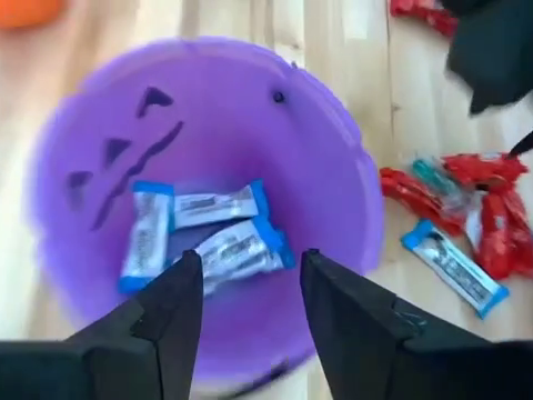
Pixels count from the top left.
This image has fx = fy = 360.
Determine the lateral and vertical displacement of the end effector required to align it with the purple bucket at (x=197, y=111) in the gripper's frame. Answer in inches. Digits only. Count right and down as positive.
(-1.1, -1.2)
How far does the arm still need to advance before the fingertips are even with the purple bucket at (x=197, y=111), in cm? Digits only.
16.7
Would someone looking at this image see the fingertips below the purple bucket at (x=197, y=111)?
yes
